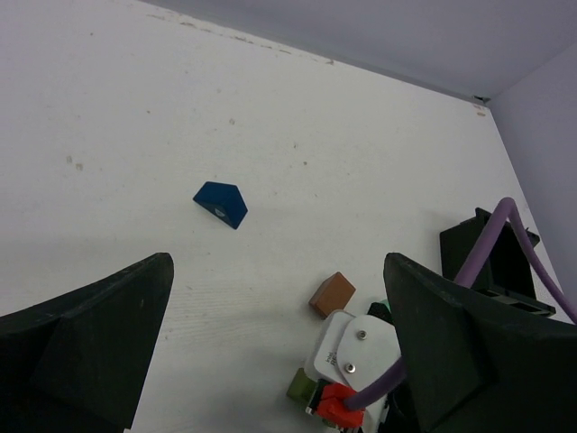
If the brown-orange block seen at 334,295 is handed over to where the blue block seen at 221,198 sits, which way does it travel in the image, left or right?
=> Left.
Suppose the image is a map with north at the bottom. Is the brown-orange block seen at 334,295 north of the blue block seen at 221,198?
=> Yes.
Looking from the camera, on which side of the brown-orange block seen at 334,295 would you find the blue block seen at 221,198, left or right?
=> Left.
